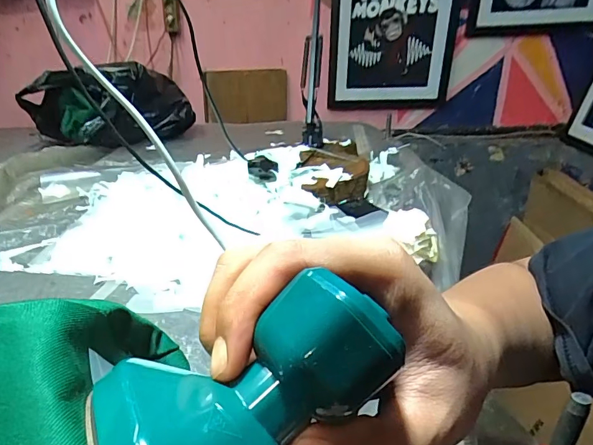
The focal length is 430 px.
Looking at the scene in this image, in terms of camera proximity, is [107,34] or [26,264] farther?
[107,34]

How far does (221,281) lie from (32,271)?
1.668 feet

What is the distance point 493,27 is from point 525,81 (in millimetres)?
218

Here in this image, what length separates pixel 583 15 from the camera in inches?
62.61

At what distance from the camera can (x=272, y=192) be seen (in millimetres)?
656

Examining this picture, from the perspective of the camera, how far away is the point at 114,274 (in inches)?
20.10

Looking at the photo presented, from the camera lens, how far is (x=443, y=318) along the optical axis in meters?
0.164

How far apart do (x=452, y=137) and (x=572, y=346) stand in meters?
1.440

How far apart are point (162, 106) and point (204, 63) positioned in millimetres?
610

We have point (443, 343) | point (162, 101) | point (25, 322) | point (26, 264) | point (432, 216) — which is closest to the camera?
point (25, 322)

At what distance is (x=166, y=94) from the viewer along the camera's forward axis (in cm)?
120.8

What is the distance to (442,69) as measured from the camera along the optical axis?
1654 mm

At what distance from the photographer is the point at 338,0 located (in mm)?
1559

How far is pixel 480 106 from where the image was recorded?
5.574 feet

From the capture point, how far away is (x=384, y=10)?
1637 mm

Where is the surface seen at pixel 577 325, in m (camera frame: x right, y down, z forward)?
(0.190, 0.073, 0.317)

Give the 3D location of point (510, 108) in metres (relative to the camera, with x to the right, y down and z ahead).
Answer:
(0.738, -0.386, 1.694)

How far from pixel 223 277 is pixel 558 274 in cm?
28.8

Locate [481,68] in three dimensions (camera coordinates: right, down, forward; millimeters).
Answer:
(626, -519, 1669)

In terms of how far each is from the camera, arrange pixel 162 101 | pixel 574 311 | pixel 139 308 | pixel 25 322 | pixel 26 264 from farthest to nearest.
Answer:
pixel 162 101
pixel 26 264
pixel 139 308
pixel 574 311
pixel 25 322

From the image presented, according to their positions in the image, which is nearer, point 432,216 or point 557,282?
point 557,282

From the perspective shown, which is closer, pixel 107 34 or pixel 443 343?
pixel 443 343

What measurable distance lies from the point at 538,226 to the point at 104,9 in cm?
176.1
